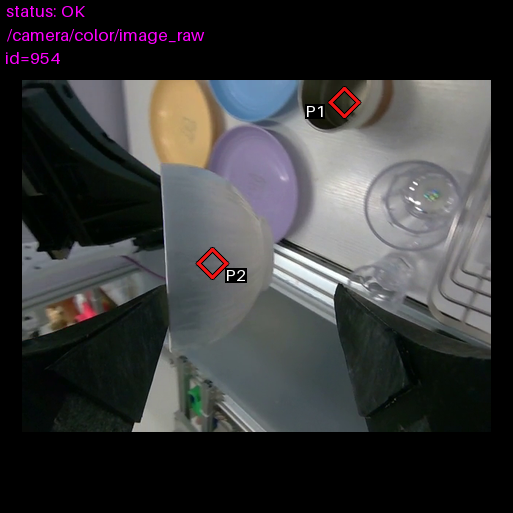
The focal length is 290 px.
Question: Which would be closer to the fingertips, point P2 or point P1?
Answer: Looks like point P2.

